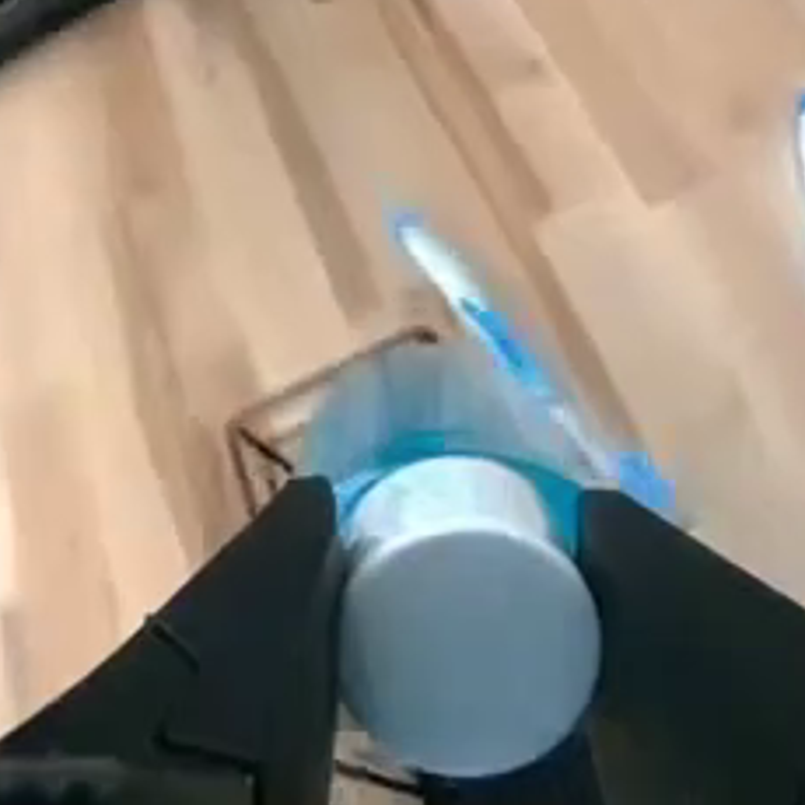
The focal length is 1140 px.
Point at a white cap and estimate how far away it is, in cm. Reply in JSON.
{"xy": [467, 607], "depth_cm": 9.4}
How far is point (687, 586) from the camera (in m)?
0.082
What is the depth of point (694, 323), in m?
0.465
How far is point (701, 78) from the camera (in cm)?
52.5
